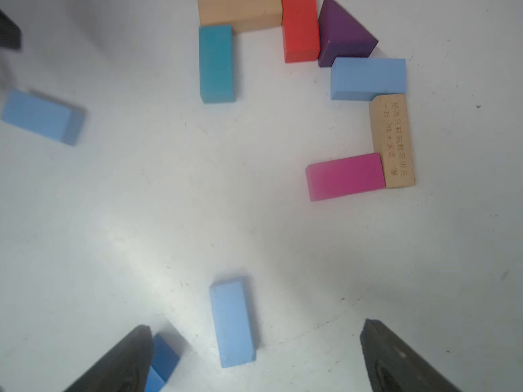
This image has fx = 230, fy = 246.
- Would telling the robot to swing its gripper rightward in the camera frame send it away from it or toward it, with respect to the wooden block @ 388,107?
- Toward it.
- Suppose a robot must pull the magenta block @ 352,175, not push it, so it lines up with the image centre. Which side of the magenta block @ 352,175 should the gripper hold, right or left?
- Left.
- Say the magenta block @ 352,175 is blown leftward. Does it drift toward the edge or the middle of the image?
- The middle.
